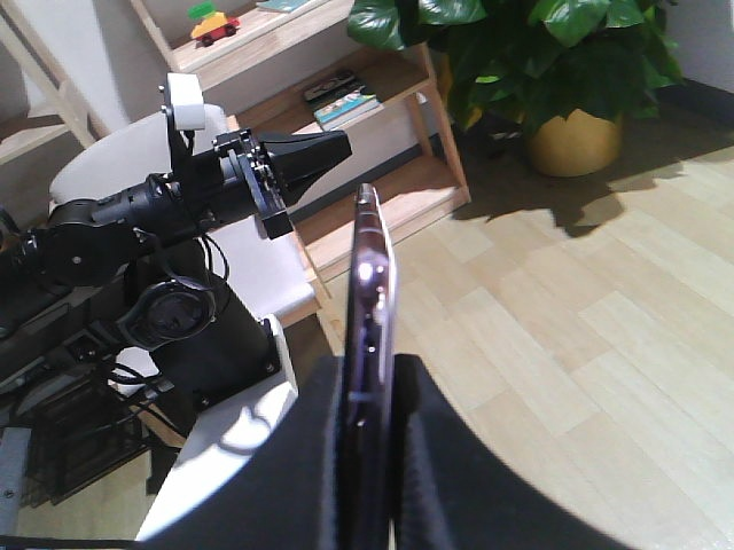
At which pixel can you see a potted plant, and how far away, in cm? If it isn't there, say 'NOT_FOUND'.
(574, 138), 174.1 cm
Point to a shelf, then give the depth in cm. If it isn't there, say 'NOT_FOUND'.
(401, 195), 201.0 cm
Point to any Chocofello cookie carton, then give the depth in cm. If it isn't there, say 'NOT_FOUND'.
NOT_FOUND
